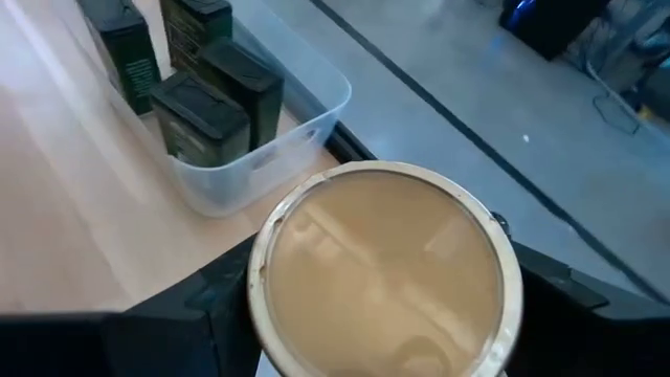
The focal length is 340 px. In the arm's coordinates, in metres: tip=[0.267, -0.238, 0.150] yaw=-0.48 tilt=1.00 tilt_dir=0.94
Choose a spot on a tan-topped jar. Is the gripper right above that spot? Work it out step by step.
Tan-topped jar: pixel (384, 273)
Going straight down, the gripper lands at: (367, 245)
Offset right in the picture ≈ -0.005 m, after correcting for the viewing angle (in raw pixels, the point is right of the landing spot)
Offset up in the picture ≈ -0.020 m
Picture right, in the arm's axes = (cos(yaw), sin(yaw)) = (cos(-0.48), sin(-0.48)) = (0.887, -0.462)
Picture up, in the arm's axes = (-sin(yaw), cos(yaw)) = (0.462, 0.887)
Move = offset right × picture right + offset up × picture up = -0.005 × (0.887, -0.462) + (-0.020) × (0.462, 0.887) = (-0.014, -0.015) m
Goal = tip + move = (0.267, -0.238) + (-0.014, -0.015) = (0.253, -0.253) m
Length of the move = √((-0.014)² + (-0.015)²) = 0.021 m
Lined up (within 0.02 m)? 0.021 ≥ 0.02, so no
